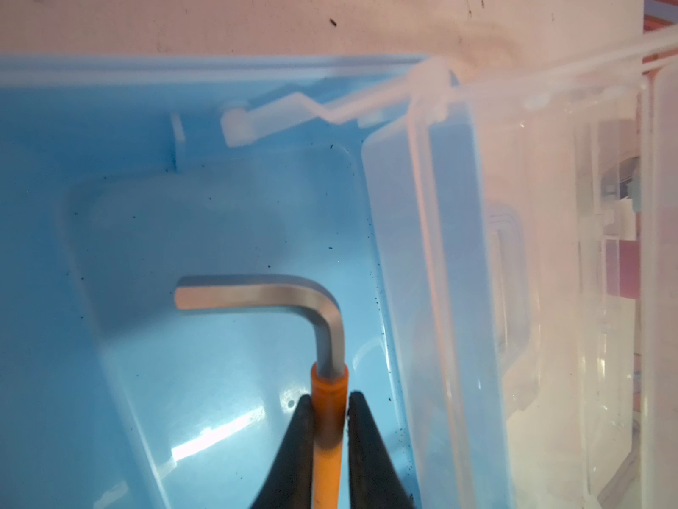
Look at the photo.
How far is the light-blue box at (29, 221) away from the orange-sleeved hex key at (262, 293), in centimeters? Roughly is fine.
~10 cm
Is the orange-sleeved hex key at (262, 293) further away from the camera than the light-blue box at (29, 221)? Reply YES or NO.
NO
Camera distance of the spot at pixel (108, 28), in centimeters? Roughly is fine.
~11 cm
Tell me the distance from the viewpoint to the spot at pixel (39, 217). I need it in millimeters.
~99 mm
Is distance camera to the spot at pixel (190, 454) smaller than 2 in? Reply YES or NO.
NO
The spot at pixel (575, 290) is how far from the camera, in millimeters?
~312 mm
